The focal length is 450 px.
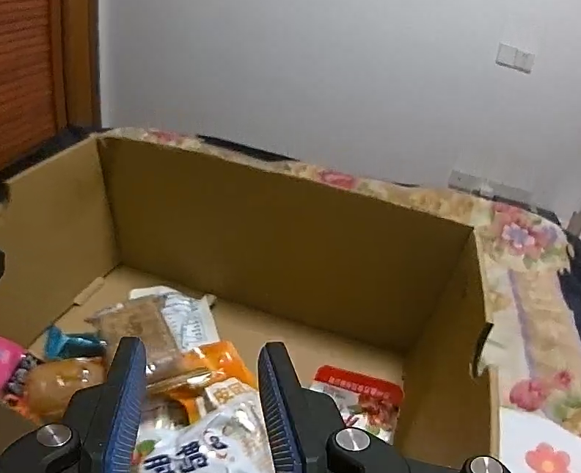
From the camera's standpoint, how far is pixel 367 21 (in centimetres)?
171.7

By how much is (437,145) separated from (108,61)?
1.645 meters

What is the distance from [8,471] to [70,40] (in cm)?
126.2

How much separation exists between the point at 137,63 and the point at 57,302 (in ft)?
6.578

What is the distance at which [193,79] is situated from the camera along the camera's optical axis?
6.600ft

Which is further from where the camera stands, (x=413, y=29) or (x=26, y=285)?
(x=413, y=29)

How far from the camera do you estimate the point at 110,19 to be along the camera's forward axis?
1.917 meters

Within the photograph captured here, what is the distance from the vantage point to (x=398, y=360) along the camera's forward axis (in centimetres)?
34.0

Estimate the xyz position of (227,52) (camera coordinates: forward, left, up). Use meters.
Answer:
(1.908, 0.262, 0.829)

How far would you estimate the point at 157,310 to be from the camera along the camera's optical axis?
11.45 inches

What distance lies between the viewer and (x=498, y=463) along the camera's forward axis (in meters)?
0.070

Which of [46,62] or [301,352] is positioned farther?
[46,62]

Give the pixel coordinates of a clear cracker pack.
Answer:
[136, 322]

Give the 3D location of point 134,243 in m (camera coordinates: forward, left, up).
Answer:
(0.374, 0.134, -0.006)

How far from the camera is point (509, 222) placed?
1.161m

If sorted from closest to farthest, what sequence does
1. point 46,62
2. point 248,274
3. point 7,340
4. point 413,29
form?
1. point 7,340
2. point 248,274
3. point 46,62
4. point 413,29

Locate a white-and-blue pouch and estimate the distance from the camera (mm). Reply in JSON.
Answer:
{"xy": [206, 457], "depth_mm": 214}

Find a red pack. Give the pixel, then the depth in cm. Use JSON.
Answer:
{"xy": [360, 388], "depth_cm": 27.7}

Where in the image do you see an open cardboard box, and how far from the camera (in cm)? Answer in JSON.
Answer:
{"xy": [287, 226], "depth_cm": 32.7}

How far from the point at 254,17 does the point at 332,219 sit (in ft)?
5.788

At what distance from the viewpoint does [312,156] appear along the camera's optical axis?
2081 mm
